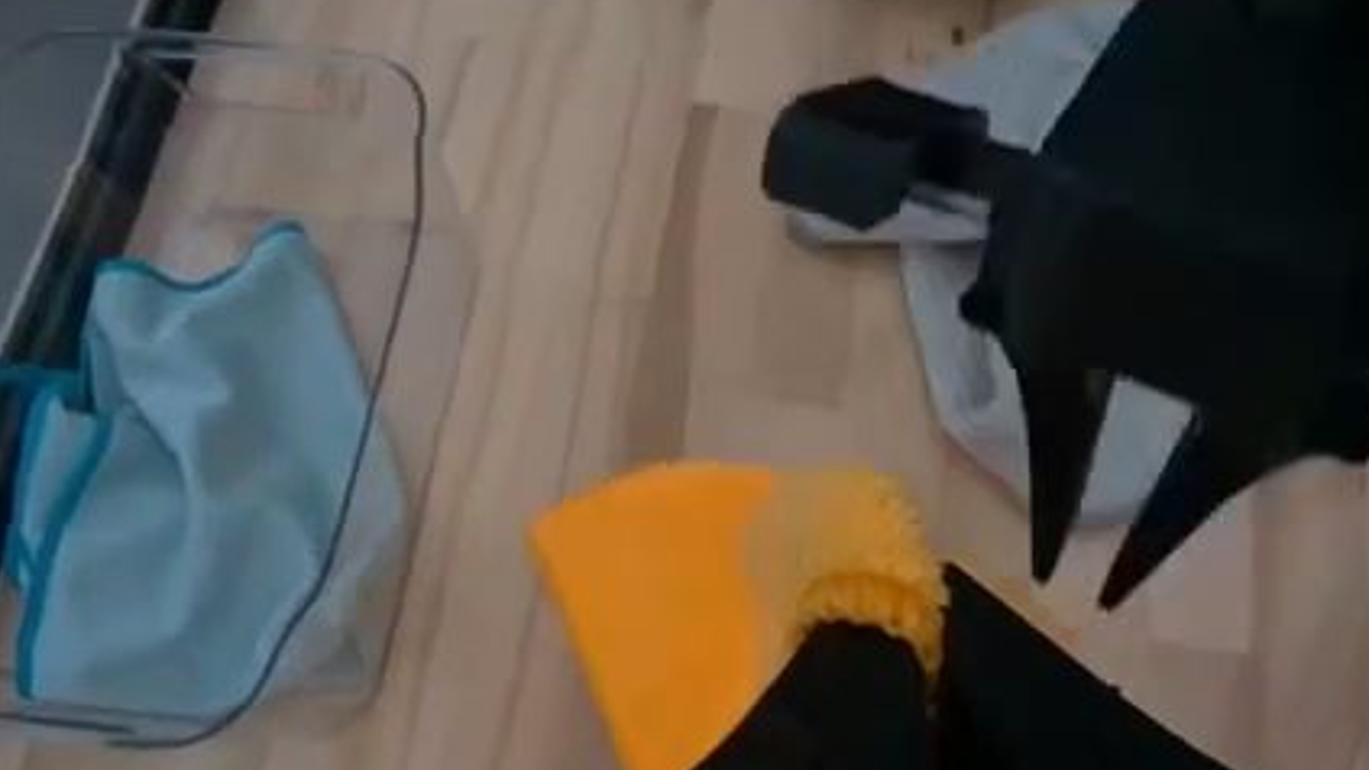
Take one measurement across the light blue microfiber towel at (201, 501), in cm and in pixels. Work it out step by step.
True size ≈ 18.4 cm
Opposite edges: (181, 283), (222, 715)
Apparent size = √((222 - 181)² + (715 - 283)²) = 434 px
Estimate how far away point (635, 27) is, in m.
0.535
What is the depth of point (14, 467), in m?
0.432
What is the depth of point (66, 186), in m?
0.470
